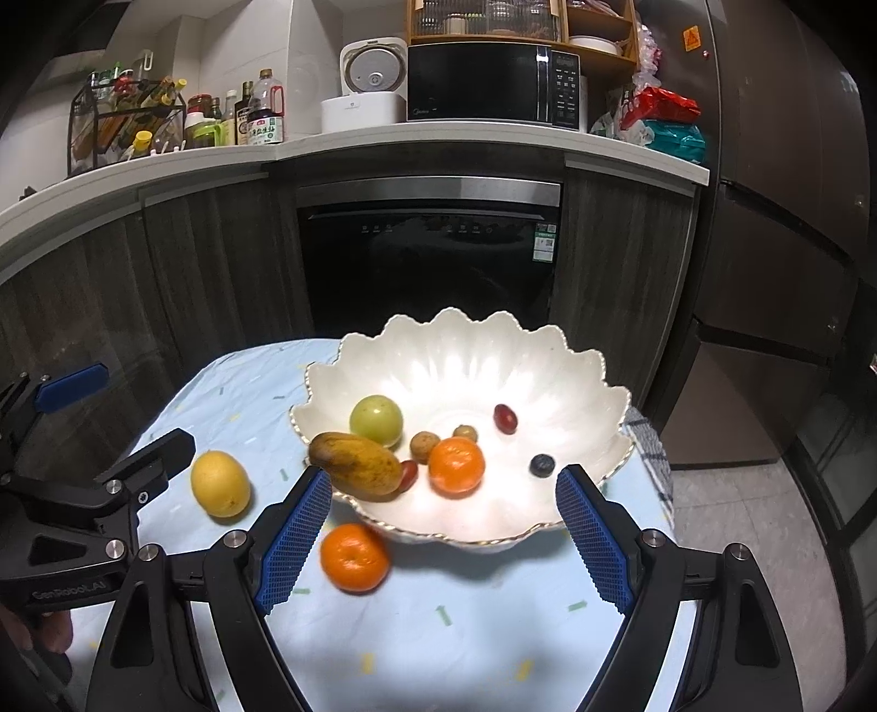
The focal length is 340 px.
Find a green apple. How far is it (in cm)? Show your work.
Pixel: (377, 419)
Opposite edges: (353, 408), (402, 430)
Size in pixels = √((402 − 353)² + (430 − 408)²) = 54 px
Physical size ≈ 4.6 cm
Depth = focal length × physical size / size in pixels = 340 × 4.6 / 54 = 29.0 cm
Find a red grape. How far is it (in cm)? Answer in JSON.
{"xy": [505, 418], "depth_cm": 31.1}
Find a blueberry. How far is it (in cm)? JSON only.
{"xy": [541, 464], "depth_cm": 26.7}
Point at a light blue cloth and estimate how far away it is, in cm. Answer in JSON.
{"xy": [439, 630], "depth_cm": 17.1}
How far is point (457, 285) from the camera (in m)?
0.74
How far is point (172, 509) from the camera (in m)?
0.22
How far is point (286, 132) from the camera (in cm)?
65.7
